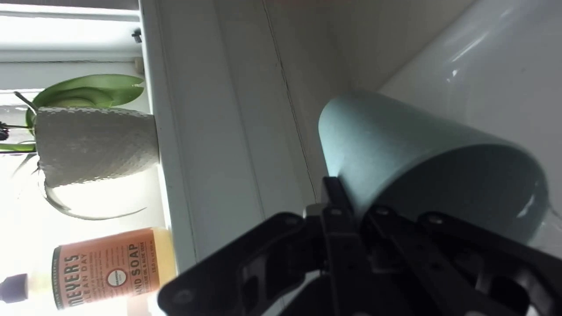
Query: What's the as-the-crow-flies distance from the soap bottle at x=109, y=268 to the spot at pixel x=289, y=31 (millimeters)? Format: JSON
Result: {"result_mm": 366}
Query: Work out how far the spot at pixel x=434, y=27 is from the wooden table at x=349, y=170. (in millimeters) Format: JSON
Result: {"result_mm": null}
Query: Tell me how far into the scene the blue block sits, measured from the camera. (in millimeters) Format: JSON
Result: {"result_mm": null}
